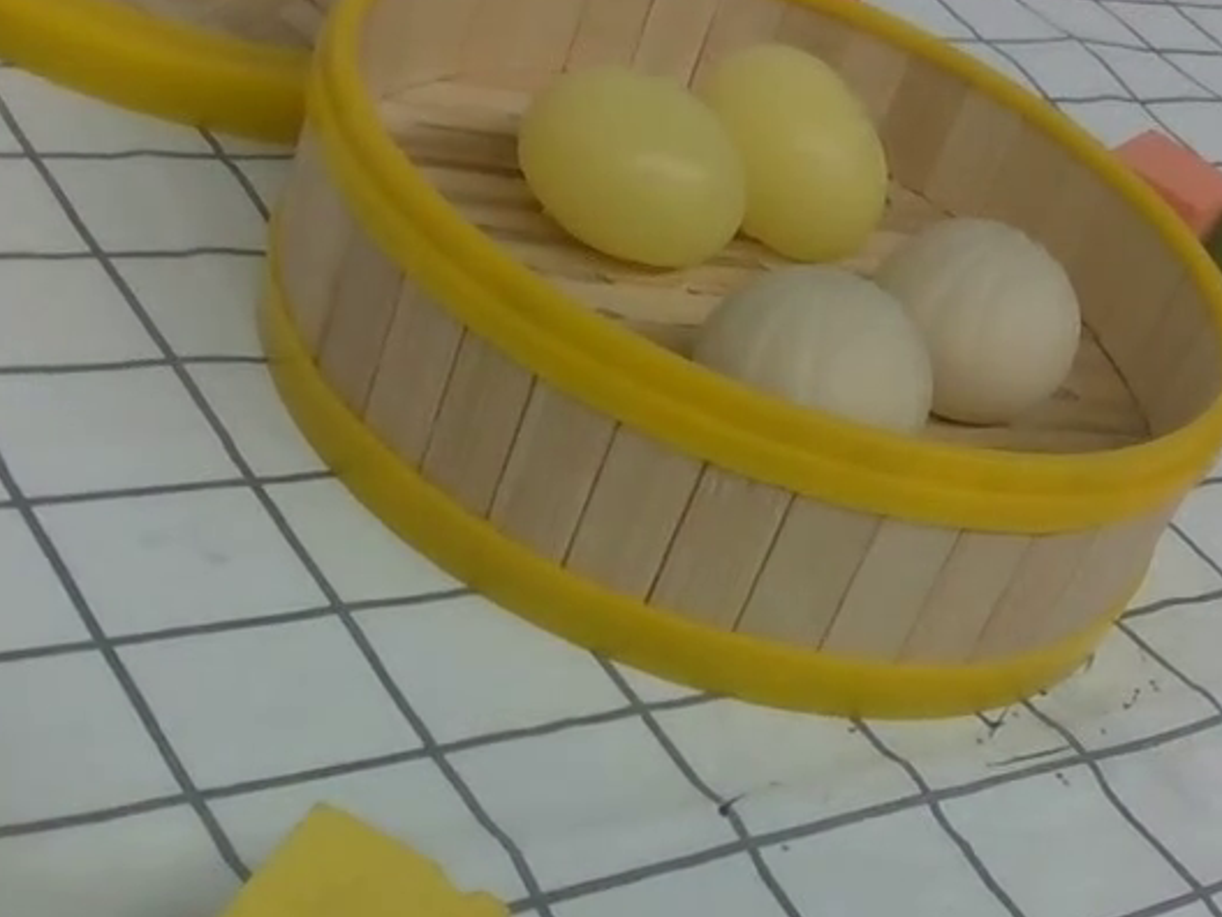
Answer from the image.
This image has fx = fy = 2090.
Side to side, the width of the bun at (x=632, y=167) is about 5.2 cm.
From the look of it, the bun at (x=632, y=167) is 45.7 cm from the camera.
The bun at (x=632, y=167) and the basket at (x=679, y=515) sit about 10.0 cm from each other.
